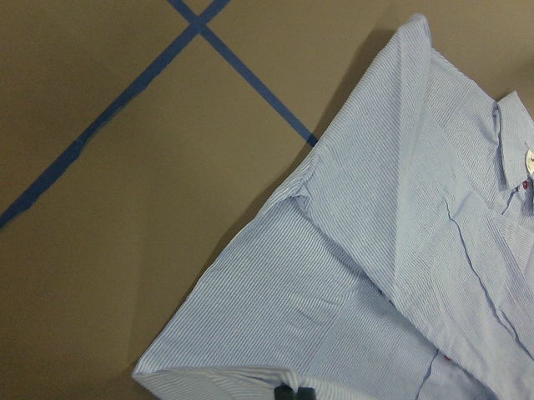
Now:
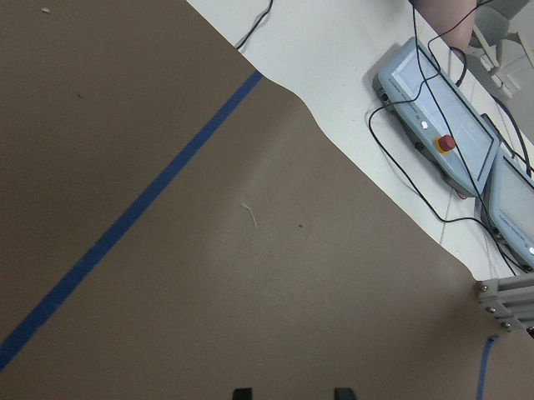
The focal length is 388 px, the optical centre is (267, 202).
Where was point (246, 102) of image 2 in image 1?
out of view
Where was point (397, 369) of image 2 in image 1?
[484, 77]
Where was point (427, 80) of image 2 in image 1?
out of view
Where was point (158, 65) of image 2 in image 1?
out of view
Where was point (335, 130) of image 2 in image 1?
out of view
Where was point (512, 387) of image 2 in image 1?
out of view
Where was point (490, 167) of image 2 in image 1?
out of view
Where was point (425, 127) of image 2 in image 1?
out of view
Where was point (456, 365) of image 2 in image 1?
[531, 95]
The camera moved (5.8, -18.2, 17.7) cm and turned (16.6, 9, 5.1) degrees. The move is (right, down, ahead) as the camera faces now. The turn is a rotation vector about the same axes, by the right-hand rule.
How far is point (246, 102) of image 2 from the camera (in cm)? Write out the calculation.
Same point in image 1: out of view, so can't triangulate
Estimated depth ≈ 37.3 cm
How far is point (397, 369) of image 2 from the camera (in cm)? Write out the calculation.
Same point in image 1: (484, 77)
Lens distortion: small
Corrected for the turn = (484, 77) rotated by (-16.6, -9, -5.1) degrees = (395, 184)
Parallax in y = 184 − 369 = -185 px
Pixels from centre = 184 − 202 = -18 px
Depth = (focal length × move down − pixels from centre × move ahead) ÷ parallax = (388 × (-18.2) − (-18) × 17.7) ÷ (-185) = (-7061.6 − (-318.6)) ÷ (-185) = -6743 ÷ (-185) = 36.4 cm
